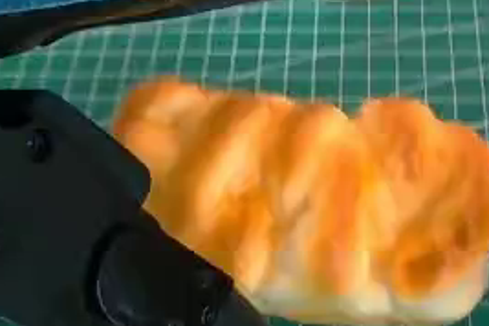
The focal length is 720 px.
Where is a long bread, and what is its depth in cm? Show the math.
Position in the image: (315, 207)
Edges: (294, 322), (314, 101)
Span in the image = √((314 − 294)² + (322 − 101)²) = 222 px
Actual span ≈ 6.0 cm
Depth = focal length × actual span ÷ span in the image = 720 × 6.0 ÷ 222 = 19.5 cm
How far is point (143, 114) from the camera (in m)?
0.202
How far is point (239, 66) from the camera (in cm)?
25.9
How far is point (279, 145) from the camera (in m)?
0.192
